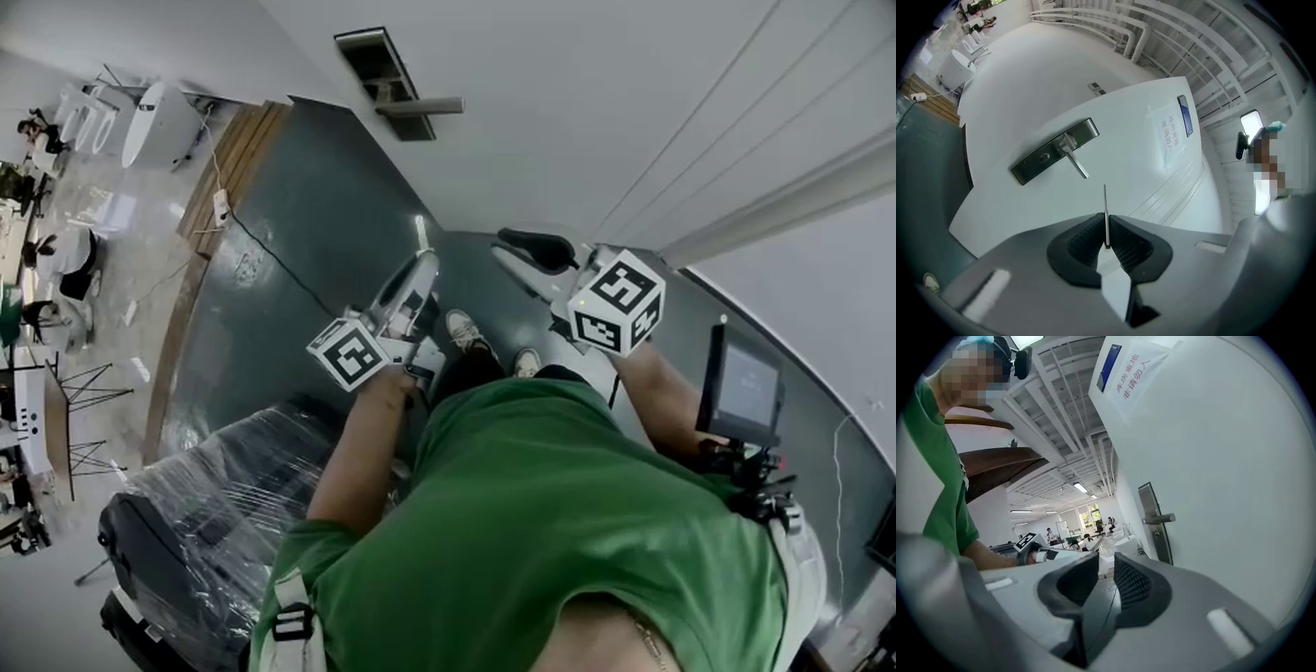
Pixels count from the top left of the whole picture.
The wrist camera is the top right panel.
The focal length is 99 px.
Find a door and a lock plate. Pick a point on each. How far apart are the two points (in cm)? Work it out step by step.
Door: at (1145, 171), depth ≈ 46.8 cm
Lock plate: at (1054, 153), depth ≈ 29.1 cm
Offset across the image ≈ 36.4 cm
Depth offset = 46.8 − 29.1 = 17.7 cm
Straight-line distance = √(offset across the image² + depth offset²) = √(36.4² + 17.7²) = 40.5 cm
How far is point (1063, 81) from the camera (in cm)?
71.1
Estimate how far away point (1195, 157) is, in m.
0.662
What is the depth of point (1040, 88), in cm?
68.2
